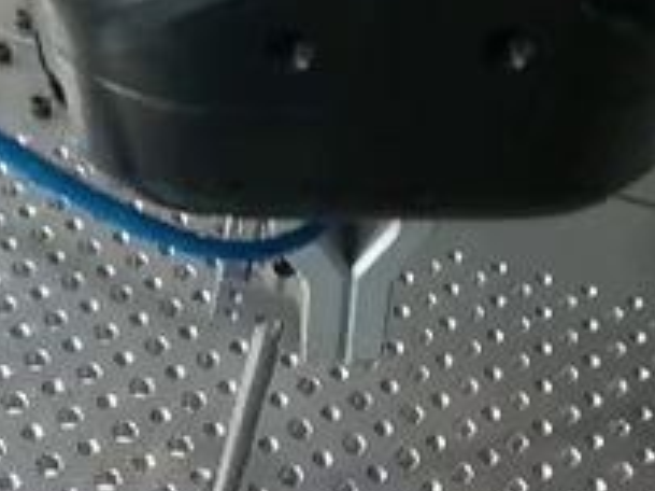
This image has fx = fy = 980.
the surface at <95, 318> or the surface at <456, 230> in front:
surface at <95, 318>
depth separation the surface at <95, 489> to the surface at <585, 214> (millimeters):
158
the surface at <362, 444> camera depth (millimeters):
350
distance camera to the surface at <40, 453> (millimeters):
319
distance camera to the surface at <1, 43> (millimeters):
468
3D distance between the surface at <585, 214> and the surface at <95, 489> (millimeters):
270
